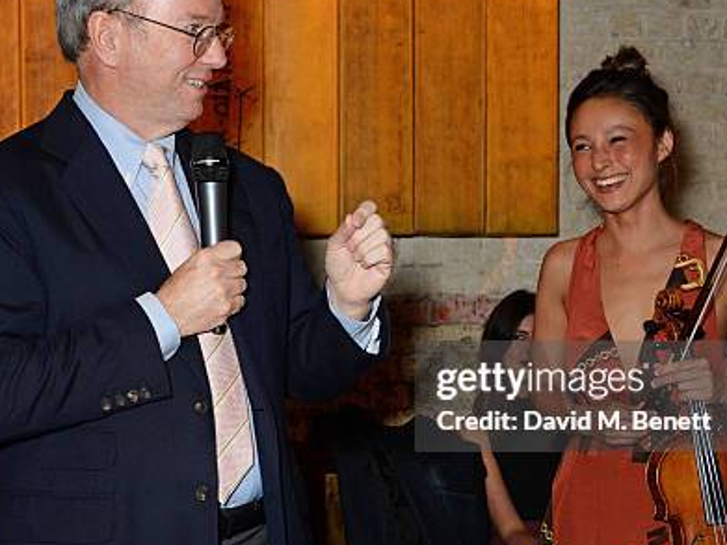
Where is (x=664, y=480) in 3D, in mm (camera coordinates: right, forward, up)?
(570, 2980, -394)

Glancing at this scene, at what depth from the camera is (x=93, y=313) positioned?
213 centimetres

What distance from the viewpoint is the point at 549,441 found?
4.29 meters

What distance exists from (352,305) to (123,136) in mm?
418

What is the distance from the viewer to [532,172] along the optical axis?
17.0ft

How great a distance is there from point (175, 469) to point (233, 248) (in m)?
0.33

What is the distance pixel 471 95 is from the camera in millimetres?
5118

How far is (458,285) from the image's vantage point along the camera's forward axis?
5.18 metres

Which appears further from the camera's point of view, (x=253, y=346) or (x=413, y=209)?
(x=413, y=209)

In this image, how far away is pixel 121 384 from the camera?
205 cm

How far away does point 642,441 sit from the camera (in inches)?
120

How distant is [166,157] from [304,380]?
395mm

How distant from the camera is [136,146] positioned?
2283mm

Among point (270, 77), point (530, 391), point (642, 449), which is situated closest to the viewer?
point (642, 449)

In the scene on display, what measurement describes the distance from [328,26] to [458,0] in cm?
45

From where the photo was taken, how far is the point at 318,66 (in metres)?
4.98

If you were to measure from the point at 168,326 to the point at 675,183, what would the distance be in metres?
3.63

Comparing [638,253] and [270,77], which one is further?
[270,77]

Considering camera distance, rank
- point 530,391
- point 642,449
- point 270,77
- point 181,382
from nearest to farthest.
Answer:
1. point 181,382
2. point 642,449
3. point 530,391
4. point 270,77

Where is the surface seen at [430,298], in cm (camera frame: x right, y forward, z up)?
(22, 516, -9)

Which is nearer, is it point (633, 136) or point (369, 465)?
point (633, 136)

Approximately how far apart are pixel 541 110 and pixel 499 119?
0.51ft

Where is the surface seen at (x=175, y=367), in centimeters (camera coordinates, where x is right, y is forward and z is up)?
(-26, 216, -13)
